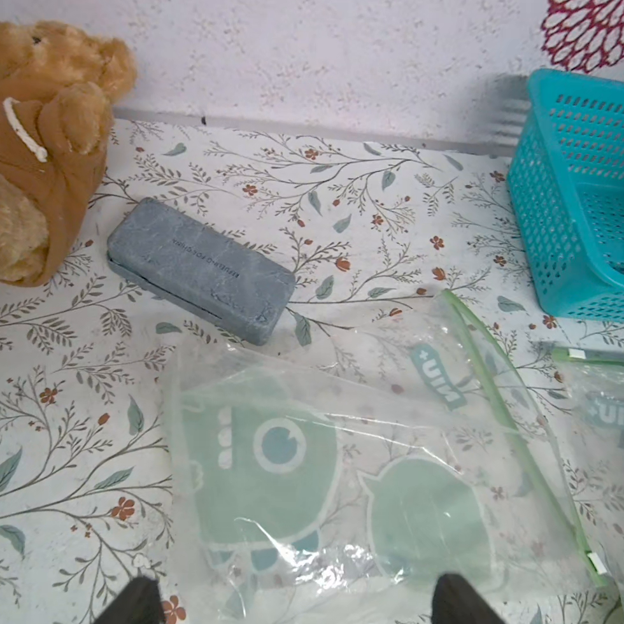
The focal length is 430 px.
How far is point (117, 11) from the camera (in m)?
0.422
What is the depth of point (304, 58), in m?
0.474
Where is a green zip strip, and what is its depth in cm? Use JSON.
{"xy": [466, 320], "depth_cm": 43.2}
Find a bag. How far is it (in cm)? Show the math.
Position in the image: (347, 490)
Opposite edges: (174, 510), (542, 432)
Apparent span = sqrt((542 - 174)^2 + (510 - 432)^2) = 376 px
Physical span: about 32.7 cm
Depth = focal length * physical span / apparent span = 430 * 32.7 / 376 = 37.4 cm
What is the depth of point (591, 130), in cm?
50.8
